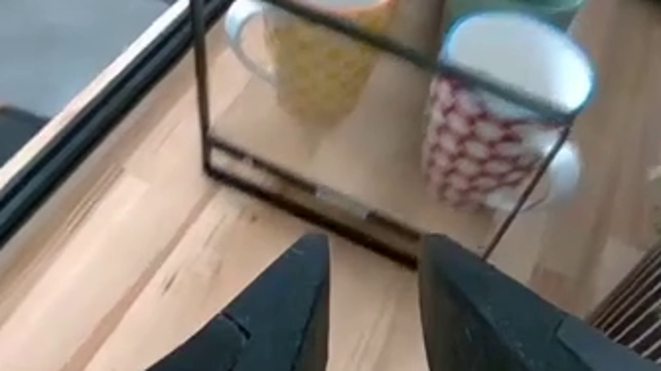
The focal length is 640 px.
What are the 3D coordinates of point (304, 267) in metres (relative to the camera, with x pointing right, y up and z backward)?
(-0.004, -0.011, -0.089)

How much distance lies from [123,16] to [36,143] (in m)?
1.490

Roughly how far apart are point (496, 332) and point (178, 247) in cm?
38.2

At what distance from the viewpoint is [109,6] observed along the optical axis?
6.040ft

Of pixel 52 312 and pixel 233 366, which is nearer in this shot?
pixel 233 366

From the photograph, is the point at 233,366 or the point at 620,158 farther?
the point at 620,158

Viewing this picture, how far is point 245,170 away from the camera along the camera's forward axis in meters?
0.462

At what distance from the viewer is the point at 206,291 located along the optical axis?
0.417 m

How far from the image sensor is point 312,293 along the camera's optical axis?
8.1cm

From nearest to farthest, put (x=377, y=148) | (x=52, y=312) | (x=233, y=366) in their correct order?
(x=233, y=366), (x=52, y=312), (x=377, y=148)

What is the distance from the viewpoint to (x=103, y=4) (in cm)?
184.3

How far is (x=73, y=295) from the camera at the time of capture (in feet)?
1.324

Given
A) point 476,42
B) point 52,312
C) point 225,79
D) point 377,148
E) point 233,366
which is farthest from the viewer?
point 225,79

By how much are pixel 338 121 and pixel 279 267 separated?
370mm

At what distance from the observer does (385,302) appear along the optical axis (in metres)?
0.427

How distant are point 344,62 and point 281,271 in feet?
1.058

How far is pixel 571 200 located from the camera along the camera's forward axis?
19.55 inches

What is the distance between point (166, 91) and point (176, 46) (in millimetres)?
44

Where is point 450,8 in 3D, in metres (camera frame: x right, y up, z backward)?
(0.083, 0.123, -0.439)

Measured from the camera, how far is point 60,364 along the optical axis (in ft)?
1.241

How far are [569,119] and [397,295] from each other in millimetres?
185

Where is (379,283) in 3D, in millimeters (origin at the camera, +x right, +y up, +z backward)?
(33, -65, -436)

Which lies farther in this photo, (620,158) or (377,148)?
(620,158)
